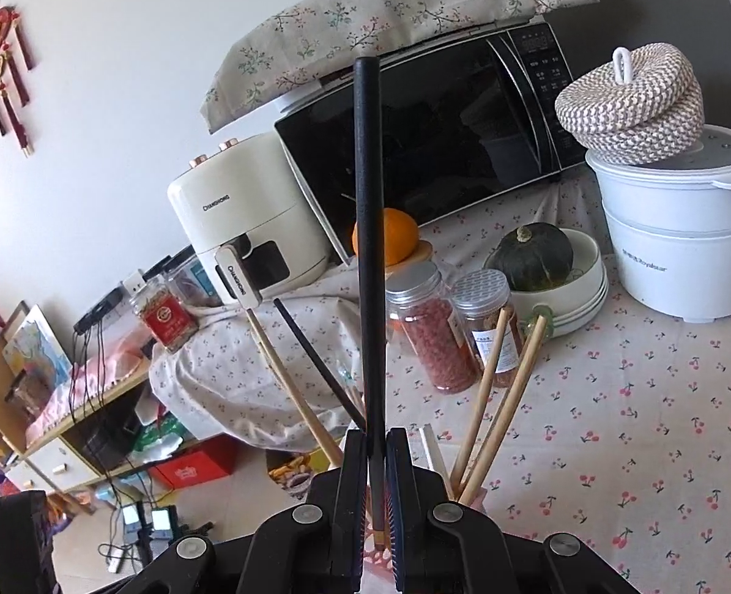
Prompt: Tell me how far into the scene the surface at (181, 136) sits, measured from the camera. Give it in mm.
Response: about 779 mm

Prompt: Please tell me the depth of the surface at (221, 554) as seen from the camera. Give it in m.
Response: about 0.064 m

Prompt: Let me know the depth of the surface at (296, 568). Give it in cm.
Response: about 6.0 cm

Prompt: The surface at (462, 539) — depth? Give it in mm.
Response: about 64 mm

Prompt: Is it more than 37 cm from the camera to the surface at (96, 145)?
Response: yep

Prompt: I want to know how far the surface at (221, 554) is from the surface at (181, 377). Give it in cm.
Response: about 71.3 cm

